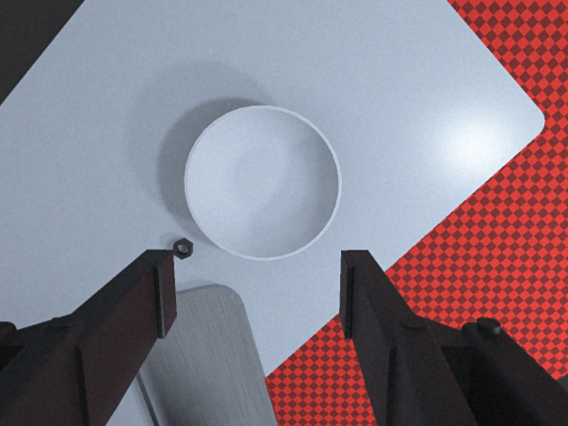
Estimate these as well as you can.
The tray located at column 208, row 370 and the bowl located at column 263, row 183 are 232mm apart.
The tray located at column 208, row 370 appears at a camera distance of 509mm.
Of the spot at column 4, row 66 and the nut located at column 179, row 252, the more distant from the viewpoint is the spot at column 4, row 66.
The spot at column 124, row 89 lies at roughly 434mm from the camera.
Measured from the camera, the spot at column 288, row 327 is 496mm away.
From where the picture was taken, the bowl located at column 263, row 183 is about 451mm away.
